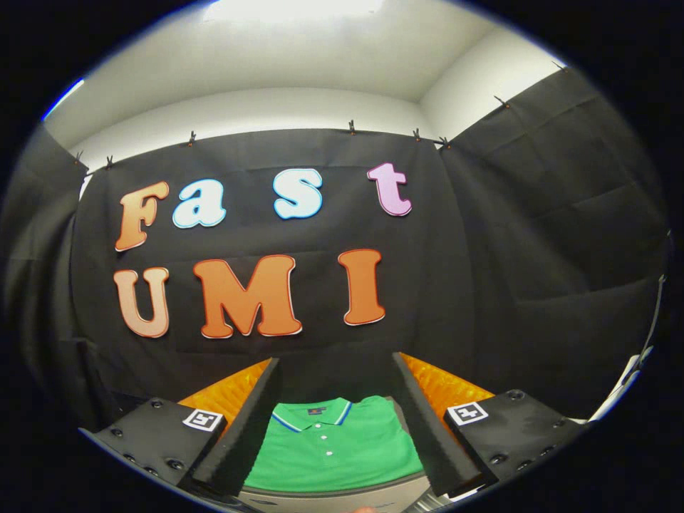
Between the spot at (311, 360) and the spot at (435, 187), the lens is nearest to the spot at (311, 360).
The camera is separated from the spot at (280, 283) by 81.4 centimetres.
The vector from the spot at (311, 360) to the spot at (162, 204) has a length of 100.1 centimetres.
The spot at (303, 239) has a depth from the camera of 87.5 centimetres.
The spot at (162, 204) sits 80.6 centimetres from the camera.
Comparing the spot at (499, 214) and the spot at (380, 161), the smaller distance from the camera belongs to the spot at (499, 214).
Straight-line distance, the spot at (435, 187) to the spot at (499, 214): 35.9 centimetres.
